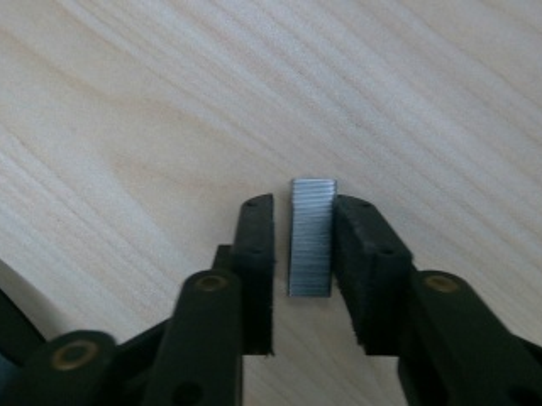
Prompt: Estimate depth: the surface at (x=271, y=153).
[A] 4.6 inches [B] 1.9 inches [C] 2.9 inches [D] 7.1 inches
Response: A

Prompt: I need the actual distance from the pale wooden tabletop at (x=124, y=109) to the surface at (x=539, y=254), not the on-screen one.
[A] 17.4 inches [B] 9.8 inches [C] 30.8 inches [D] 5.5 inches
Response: D

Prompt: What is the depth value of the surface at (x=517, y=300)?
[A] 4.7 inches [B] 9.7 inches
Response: A

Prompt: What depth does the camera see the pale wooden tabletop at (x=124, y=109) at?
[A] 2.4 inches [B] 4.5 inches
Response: B

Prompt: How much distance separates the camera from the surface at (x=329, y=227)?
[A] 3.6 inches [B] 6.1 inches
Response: A

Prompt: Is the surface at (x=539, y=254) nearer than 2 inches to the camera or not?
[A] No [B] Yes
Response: A

